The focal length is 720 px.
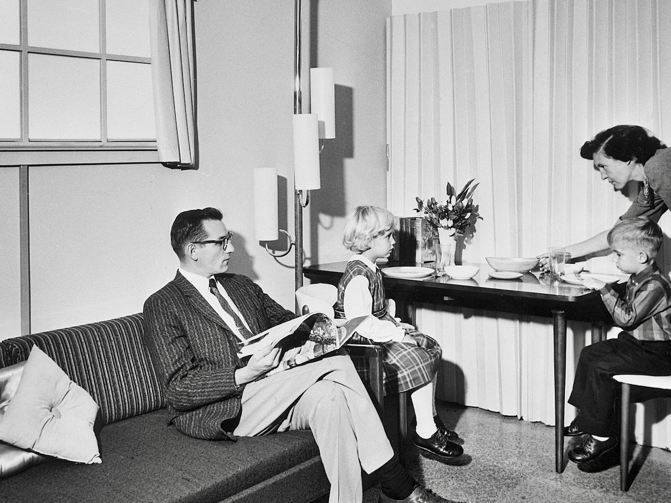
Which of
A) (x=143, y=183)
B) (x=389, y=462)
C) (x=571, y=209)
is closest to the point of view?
(x=389, y=462)

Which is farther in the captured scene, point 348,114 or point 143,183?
point 348,114

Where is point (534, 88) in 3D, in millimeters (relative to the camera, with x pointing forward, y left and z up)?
(4062, -1125, 924)

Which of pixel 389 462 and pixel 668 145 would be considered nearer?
pixel 389 462

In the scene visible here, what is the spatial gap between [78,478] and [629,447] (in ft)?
7.47

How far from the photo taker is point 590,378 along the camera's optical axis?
330 cm

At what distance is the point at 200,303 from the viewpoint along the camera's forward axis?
9.58ft

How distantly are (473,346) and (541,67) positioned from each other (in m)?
1.69

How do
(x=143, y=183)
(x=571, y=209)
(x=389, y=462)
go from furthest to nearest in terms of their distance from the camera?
(x=571, y=209)
(x=143, y=183)
(x=389, y=462)

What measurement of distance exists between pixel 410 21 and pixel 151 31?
6.26 feet

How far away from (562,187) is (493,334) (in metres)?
0.96

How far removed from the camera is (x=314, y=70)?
3996 millimetres

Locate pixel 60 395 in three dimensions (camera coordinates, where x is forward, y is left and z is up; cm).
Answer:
(256, 97, -50)

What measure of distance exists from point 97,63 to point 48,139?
1.38ft

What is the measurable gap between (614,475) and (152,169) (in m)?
2.57

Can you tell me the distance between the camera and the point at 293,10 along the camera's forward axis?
13.4 feet

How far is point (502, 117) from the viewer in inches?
166

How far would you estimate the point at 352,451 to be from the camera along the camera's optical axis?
2.67 metres

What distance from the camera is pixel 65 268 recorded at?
3.04m

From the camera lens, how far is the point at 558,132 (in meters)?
3.99

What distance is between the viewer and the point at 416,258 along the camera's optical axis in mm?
4365

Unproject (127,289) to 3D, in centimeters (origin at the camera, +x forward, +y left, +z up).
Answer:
(329, 94, -17)

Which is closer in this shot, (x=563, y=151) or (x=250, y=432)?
(x=250, y=432)
